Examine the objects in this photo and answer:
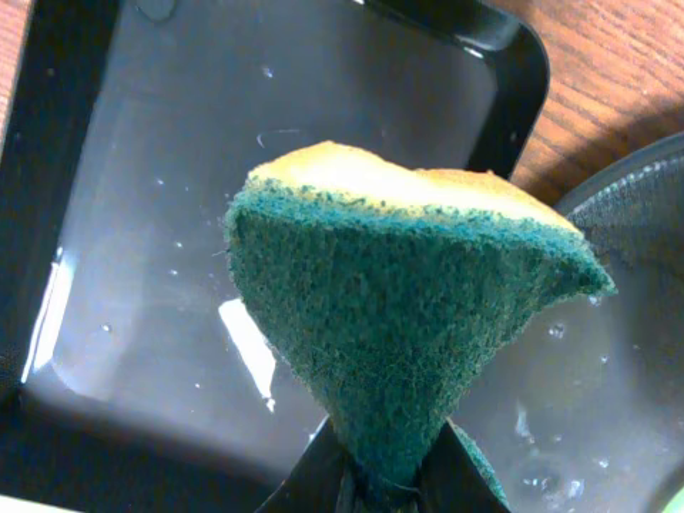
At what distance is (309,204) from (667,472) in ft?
1.064

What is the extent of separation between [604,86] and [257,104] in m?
0.169

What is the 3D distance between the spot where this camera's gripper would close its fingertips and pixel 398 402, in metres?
0.029

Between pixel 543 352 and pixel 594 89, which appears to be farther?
pixel 543 352

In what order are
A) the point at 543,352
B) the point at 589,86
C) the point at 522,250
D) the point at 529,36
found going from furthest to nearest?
1. the point at 543,352
2. the point at 589,86
3. the point at 529,36
4. the point at 522,250

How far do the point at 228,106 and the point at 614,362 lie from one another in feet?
0.809

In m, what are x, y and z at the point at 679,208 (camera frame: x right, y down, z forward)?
(0.178, -0.025, 0.227)

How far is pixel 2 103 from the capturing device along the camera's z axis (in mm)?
218

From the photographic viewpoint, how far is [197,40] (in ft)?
0.692

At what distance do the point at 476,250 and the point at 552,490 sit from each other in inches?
10.92

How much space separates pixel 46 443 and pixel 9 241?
110 mm

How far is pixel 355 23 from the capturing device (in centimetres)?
20.9

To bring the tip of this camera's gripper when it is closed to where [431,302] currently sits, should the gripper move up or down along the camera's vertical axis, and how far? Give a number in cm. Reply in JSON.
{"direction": "up", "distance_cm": 2.7}

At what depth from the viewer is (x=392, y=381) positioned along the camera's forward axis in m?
0.067

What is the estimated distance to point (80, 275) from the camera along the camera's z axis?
23.8 cm

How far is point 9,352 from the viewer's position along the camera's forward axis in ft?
0.766

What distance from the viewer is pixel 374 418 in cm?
6.9

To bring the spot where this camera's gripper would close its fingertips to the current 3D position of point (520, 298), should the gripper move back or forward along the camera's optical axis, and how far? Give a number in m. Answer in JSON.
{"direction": "back", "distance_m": 0.028}

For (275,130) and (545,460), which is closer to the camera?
(275,130)

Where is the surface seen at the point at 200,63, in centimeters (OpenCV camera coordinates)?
(-6.3, -8.6, 21.3)

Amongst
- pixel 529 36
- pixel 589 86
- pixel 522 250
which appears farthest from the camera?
pixel 589 86

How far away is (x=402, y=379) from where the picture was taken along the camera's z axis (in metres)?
0.067

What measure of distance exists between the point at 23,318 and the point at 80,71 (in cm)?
11.8

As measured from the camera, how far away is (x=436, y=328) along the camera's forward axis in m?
0.065

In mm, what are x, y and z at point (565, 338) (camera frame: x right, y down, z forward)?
(124, 45, 245)

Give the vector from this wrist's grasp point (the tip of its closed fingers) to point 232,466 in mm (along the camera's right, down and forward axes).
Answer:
(-69, 84, 171)

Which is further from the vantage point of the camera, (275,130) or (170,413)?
(170,413)
